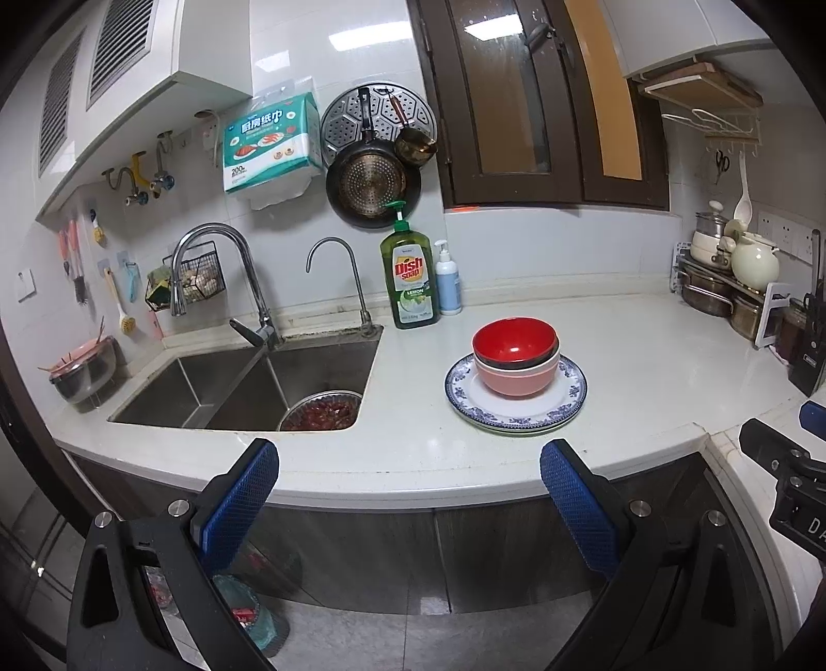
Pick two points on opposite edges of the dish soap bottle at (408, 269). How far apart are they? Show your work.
Real size ≈ 29.1 cm
Endpoints: (397, 200), (418, 326)
Size in pixels = √((418 − 397)² + (326 − 200)²) = 128 px
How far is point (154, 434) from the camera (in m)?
0.482
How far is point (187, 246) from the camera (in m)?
0.581
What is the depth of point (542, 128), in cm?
62.0
